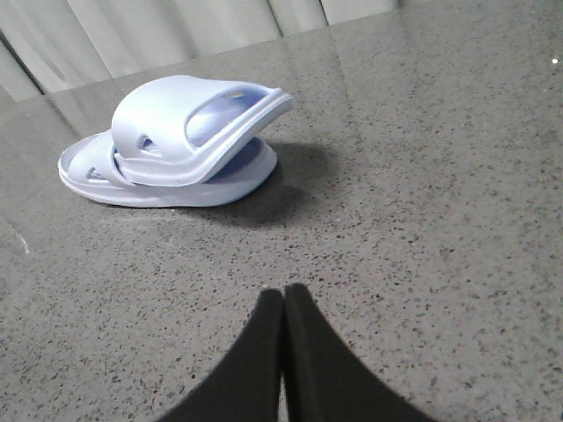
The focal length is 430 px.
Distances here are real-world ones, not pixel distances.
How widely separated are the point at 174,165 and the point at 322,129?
15.3 cm

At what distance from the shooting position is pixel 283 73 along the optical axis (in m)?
0.524

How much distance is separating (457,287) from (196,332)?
148 millimetres

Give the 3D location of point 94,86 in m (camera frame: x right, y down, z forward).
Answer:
(-0.365, -0.221, 0.832)

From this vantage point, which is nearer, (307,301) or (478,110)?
(307,301)

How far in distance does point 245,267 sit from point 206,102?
112 millimetres

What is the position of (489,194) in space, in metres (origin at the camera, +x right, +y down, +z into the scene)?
(0.120, -0.004, 0.254)

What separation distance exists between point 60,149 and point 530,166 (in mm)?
587

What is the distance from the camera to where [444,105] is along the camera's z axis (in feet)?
1.126

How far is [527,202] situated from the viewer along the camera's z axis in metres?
0.239

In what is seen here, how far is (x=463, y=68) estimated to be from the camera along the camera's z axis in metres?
0.376

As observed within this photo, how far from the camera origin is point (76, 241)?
394 millimetres

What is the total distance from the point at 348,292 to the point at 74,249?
266 mm

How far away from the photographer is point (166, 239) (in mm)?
342

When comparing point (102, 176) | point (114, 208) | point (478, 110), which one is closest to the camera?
point (478, 110)

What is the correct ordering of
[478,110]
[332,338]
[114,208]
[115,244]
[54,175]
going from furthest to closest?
[54,175] → [114,208] → [115,244] → [478,110] → [332,338]

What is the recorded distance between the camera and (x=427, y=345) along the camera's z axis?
0.649ft

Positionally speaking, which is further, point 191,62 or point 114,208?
point 191,62

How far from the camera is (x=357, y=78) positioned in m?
0.439

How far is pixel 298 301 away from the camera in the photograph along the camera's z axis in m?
0.103

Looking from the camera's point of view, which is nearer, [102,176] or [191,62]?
[102,176]

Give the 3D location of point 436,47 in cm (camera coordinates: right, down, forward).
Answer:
(14.9, -15.1, 42.5)

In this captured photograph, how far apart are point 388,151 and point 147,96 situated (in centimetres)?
17.9
